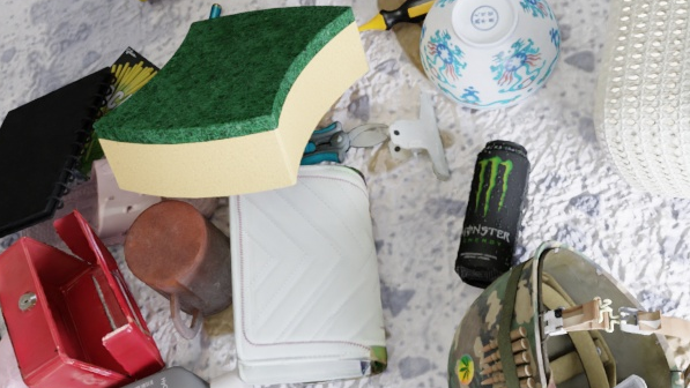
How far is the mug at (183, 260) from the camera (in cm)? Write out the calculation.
Opposite edges: (143, 210), (222, 311)
Real size parallel to the image plane ≈ 12.6 cm
Size in pixels = √((222 - 143)² + (311 - 210)²) = 128 px
Focal length ≈ 1060 px
Depth = focal length × real size / size in pixels = 1060 × 12.6 / 128 = 104.3 cm
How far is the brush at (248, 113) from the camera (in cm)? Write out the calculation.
Opposite edges: (95, 124), (349, 87)
Real size parallel to the image plane ≈ 25.7 cm
Size in pixels = √((349 - 95)² + (124 - 87)²) = 257 px
Depth = focal length × real size / size in pixels = 1060 × 25.7 / 257 = 106.0 cm
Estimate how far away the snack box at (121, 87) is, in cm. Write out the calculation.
Opposite edges: (148, 60), (78, 169)
Real size parallel to the image plane ≈ 15.0 cm
Size in pixels = √((148 - 78)² + (169 - 60)²) = 130 px
Depth = focal length × real size / size in pixels = 1060 × 15.0 / 130 = 122.3 cm
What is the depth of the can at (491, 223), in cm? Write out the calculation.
Opposite edges: (507, 141), (479, 288)
Real size parallel to the image plane ≈ 14.1 cm
Size in pixels = √((507 - 479)² + (288 - 141)²) = 150 px
Depth = focal length × real size / size in pixels = 1060 × 14.1 / 150 = 99.6 cm
